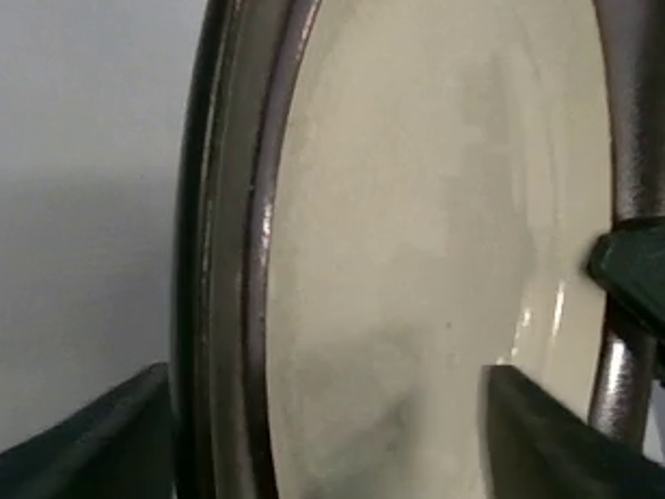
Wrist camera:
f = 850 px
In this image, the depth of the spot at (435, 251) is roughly 180 mm.
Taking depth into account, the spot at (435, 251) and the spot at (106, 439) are 92 mm apart.
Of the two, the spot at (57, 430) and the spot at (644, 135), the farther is the spot at (644, 135).
